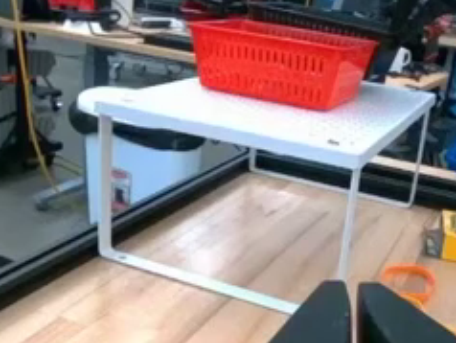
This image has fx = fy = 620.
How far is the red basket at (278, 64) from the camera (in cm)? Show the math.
True size: about 15.3 cm
Edges: (194, 49), (360, 78)
Apparent size = sqrt((360 - 194)^2 + (78 - 49)^2) = 169 px
Distance from the camera = focal length * true size / apparent size = 620 * 15.3 / 169 = 56.1 cm
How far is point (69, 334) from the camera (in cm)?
42.2
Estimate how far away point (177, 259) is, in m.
0.546
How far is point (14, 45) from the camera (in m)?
2.647
